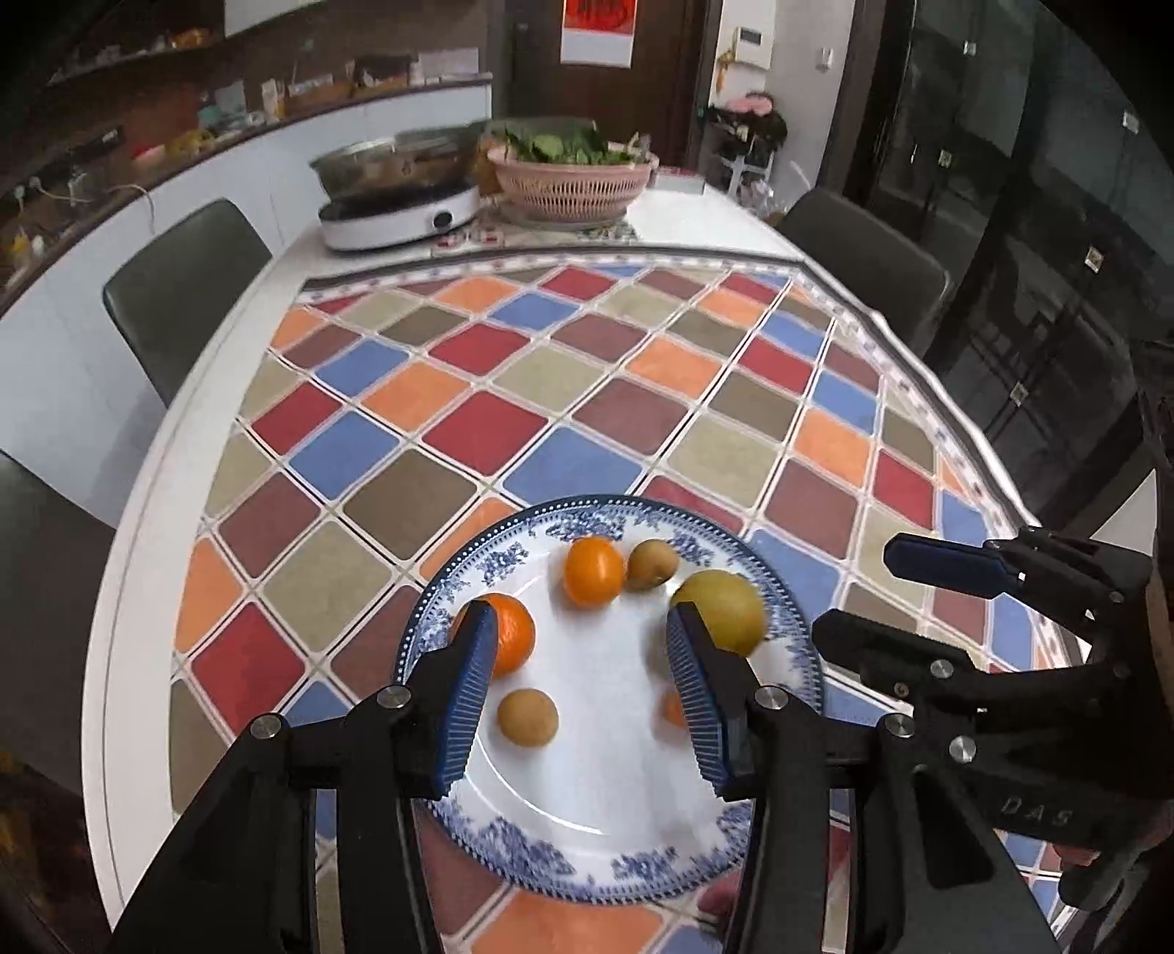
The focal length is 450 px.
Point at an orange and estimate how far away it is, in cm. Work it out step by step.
Pixel: (593, 571)
Opposite edges: (593, 536), (593, 607)
Apparent size = 607 - 536 = 71 px
True size: about 3.6 cm
Distance = focal length * true size / apparent size = 450 * 3.6 / 71 = 22.8 cm
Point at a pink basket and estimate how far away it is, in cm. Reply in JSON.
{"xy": [552, 194], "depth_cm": 48.5}
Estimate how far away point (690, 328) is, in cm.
40.9
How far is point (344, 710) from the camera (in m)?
0.192
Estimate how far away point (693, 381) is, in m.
0.358
